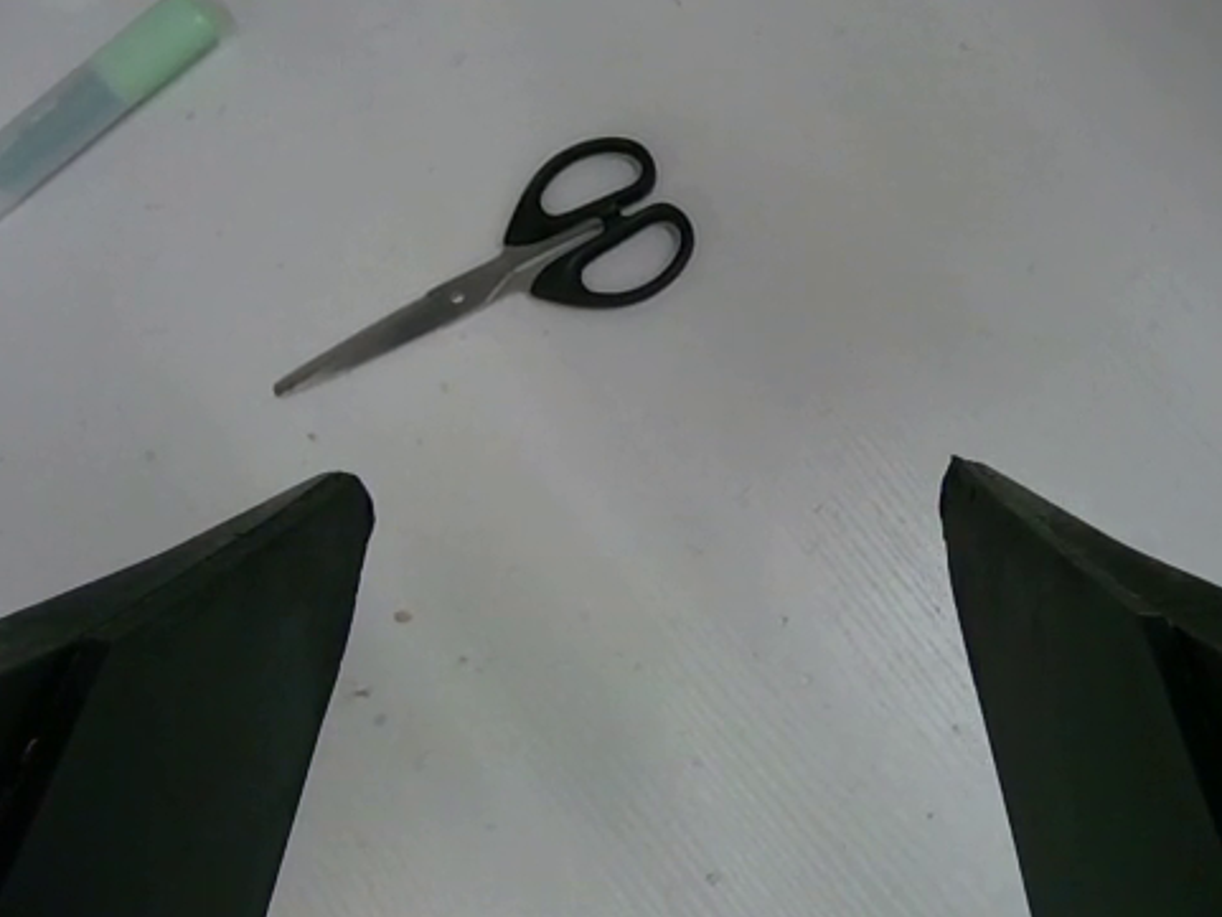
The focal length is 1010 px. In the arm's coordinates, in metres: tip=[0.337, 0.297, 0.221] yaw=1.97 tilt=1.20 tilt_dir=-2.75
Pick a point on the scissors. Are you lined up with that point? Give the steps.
Scissors: at (550, 250)
Spot straight below the gripper: (662, 607)
Gap right in the picture ~ -0.041 m
Gap up in the picture ~ 0.125 m
Picture right, in the arm's axes = (cos(yaw), sin(yaw)) = (cos(1.97), sin(1.97)) = (-0.389, 0.921)
Picture up, in the arm's axes = (-sin(yaw), cos(yaw)) = (-0.921, -0.389)
Move = gap right * picture right + gap up * picture up = -0.041 * (-0.389, 0.921) + 0.125 * (-0.921, -0.389) = (-0.099, -0.086) m
Goal = tip + move = (0.337, 0.297) + (-0.099, -0.086) = (0.238, 0.211) m
Length of the move = sqrt((-0.099)**2 + (-0.086)**2) = 0.131 m
Lined up (within 0.02 m)? 0.131 >= 0.02, so no
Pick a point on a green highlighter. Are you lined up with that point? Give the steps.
Green highlighter: at (179, 29)
Spot straight below the gripper: (662, 607)
Gap right in the picture ~ -0.182 m
Gap up in the picture ~ 0.209 m
Picture right, in the arm's axes = (cos(yaw), sin(yaw)) = (cos(1.97), sin(1.97)) = (-0.389, 0.921)
Picture up, in the arm's axes = (-sin(yaw), cos(yaw)) = (-0.921, -0.389)
Move = gap right * picture right + gap up * picture up = -0.182 * (-0.389, 0.921) + 0.209 * (-0.921, -0.389) = (-0.122, -0.249) m
Goal = tip + move = (0.337, 0.297) + (-0.122, -0.249) = (0.215, 0.048) m
Length of the move = sqrt((-0.122)**2 + (-0.249)**2) = 0.277 m
Lined up (within 0.02 m)? 0.277 >= 0.02, so no
